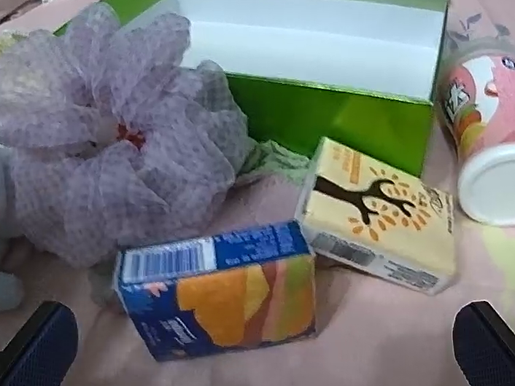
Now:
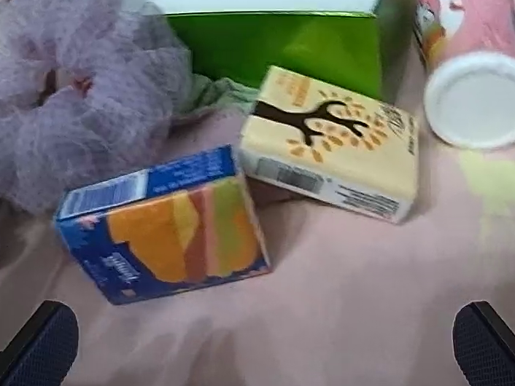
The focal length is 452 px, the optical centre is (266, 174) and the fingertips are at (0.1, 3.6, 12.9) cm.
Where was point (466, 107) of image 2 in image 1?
[495, 189]
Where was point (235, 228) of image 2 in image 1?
[299, 300]
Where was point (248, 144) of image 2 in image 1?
[311, 220]
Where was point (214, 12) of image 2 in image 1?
[269, 78]
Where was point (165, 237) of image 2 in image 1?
[232, 307]
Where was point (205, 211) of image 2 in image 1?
[275, 285]
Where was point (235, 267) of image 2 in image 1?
[289, 333]
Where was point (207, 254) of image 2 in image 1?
[267, 322]
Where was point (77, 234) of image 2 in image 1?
[142, 300]
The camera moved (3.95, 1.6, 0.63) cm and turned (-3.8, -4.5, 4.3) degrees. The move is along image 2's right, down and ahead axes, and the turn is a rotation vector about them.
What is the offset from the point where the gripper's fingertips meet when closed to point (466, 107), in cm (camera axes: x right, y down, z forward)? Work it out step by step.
In image 1: (495, 189)
Lens distortion: too large to triangulate
Estimated depth ≈ 18.9 cm
Right of the camera ≈ 9.1 cm
Down from the camera ≈ -3.1 cm
Offset = (right, down, depth) - fingertips = (9.1, -3.1, 18.9) - (0.1, 3.6, 12.9) = (9.0, -6.7, 6.0) cm
Between the fingers? no
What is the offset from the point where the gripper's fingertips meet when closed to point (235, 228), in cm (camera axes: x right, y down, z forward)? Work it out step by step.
In image 1: (299, 300)
Lens distortion: small
Without the rotation = (299, 300) rotated by (3.8, 4.5, -4.3) degrees = (342, 265)
Disparity in x = 342 - 235 = 107 px
Pixels from centre = 342 - 266 = 76 px
Depth = (focal length * move right - pixels from centre * move ahead) / disparity = (452 * 3.95 - 76 * 0.63) / 107 = (1785.4 - 47.88) / 107 = 1737.52 / 107 = 16.2 cm
Right of the camera = (x - centre x) * depth / focal length = (235 - 266) * 16.2 / 452 = -1.1 cm
Down from the camera = (y - centre y) * depth / focal length = (228 - 174) * 16.2 / 452 = 1.9 cm
Offset = (right, down, depth) - fingertips = (-1.1, 1.9, 16.2) - (0.1, 3.6, 12.9) = (-1.2, -1.7, 3.3) cm
Between the fingers? no
